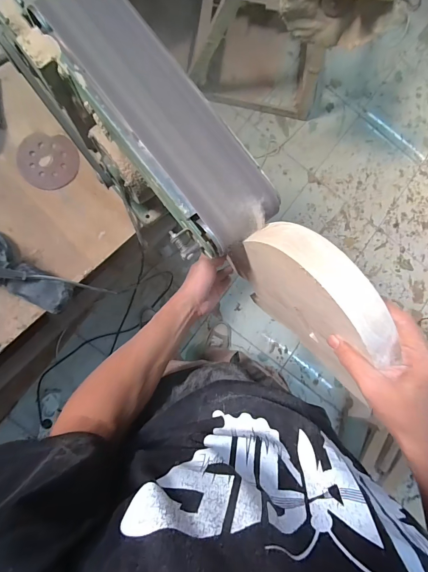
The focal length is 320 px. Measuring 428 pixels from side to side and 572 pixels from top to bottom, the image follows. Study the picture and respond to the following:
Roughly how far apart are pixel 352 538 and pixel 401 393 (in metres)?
0.14

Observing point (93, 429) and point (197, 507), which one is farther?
point (93, 429)

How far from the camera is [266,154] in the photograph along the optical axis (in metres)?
1.43

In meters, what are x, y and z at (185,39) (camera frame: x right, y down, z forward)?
(-0.139, -1.198, 1.504)

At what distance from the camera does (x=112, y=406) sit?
0.37 meters

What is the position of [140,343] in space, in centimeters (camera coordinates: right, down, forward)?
(-10.0, 7.8, 43.7)

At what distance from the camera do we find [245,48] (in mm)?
1423

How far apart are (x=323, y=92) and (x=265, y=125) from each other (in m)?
0.32

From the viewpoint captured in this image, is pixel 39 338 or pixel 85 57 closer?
pixel 85 57

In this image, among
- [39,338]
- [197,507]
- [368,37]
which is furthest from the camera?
[39,338]

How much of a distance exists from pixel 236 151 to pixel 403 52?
5.596 feet

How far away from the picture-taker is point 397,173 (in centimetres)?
147.5

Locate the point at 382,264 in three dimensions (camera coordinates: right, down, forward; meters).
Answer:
(0.790, -0.105, 1.486)

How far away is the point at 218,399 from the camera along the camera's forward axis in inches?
15.55

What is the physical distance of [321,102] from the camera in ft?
4.71

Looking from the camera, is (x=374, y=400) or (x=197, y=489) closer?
(x=197, y=489)

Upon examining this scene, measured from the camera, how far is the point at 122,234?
64.9cm

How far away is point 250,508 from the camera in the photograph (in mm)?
208

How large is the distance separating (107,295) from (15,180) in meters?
0.69

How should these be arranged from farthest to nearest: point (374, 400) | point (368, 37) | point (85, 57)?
1. point (368, 37)
2. point (85, 57)
3. point (374, 400)

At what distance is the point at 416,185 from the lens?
1.48 metres

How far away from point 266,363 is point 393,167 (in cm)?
108.5

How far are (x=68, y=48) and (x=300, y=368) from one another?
130.0cm
